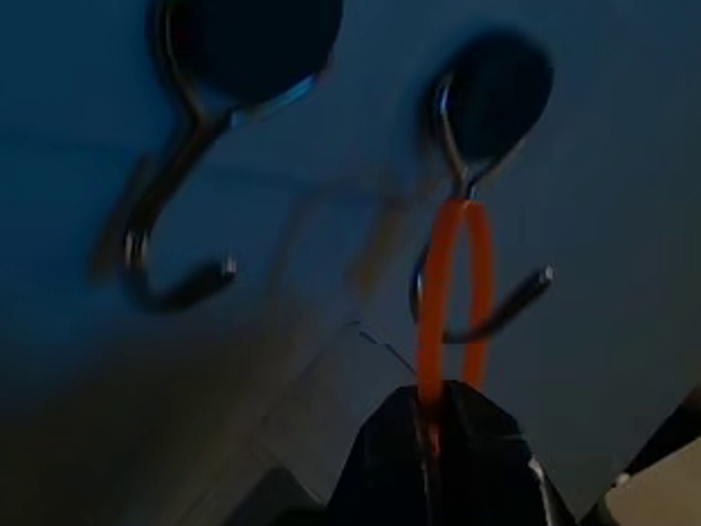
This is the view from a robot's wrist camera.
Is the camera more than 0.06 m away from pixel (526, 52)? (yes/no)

yes

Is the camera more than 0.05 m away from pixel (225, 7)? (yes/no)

yes

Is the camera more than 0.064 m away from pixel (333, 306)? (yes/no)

yes

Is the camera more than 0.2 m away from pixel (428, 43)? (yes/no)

no

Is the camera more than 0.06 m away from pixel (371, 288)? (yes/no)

yes

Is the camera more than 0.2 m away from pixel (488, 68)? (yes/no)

no

